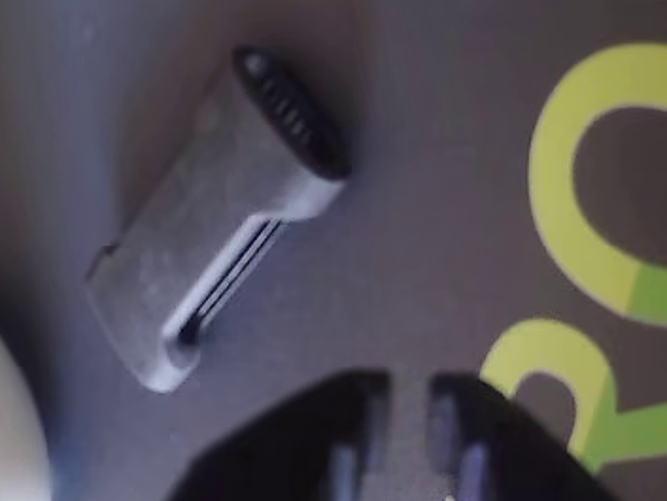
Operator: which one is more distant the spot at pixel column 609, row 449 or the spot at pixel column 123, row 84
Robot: spot at pixel column 123, row 84
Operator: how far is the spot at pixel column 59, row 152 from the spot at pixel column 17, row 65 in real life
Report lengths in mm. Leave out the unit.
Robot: 32
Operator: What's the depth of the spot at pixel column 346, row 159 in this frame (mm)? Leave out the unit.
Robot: 150
